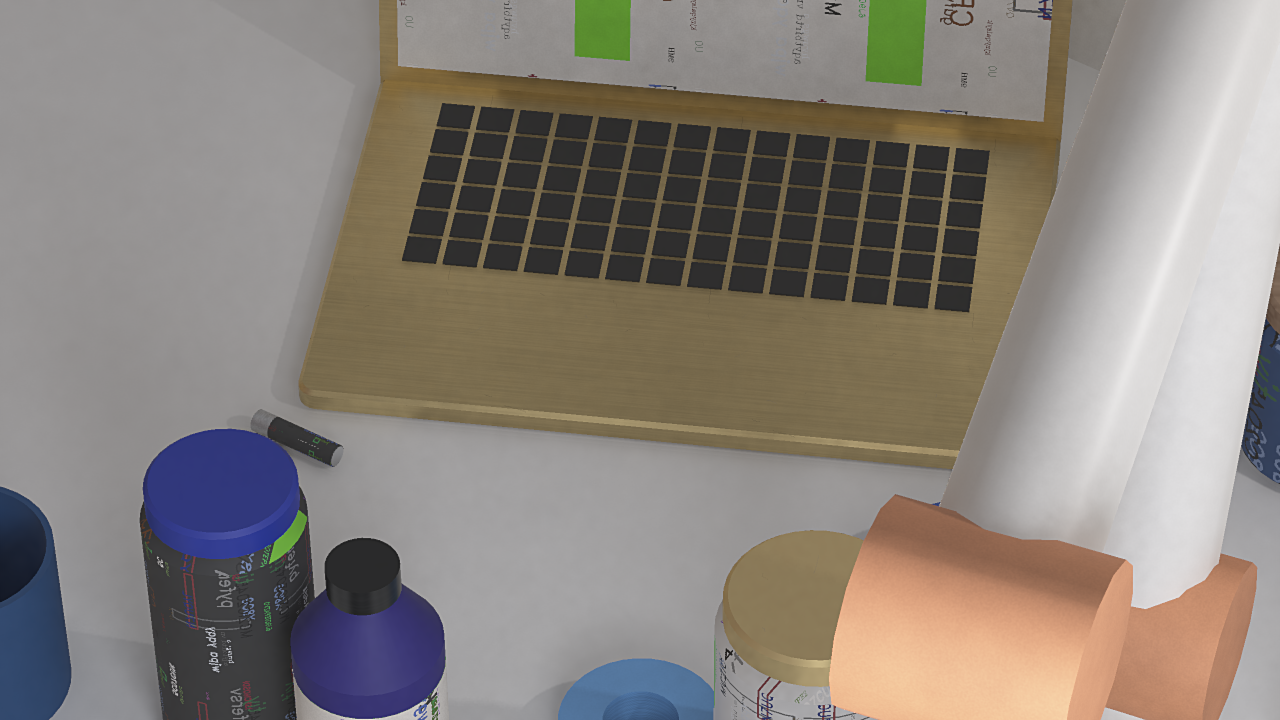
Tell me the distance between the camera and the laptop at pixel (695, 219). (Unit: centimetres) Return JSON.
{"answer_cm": 216}
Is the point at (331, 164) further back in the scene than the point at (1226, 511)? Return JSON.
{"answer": true}
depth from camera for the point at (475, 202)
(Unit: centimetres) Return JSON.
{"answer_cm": 217}
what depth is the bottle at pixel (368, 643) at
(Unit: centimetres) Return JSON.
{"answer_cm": 183}
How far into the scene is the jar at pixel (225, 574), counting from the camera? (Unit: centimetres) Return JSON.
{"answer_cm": 184}
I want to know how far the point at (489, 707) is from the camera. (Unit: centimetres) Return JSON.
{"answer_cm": 196}
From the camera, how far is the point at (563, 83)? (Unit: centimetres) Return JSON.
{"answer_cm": 222}
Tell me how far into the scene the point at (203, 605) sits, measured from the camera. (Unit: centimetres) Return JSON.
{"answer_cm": 185}
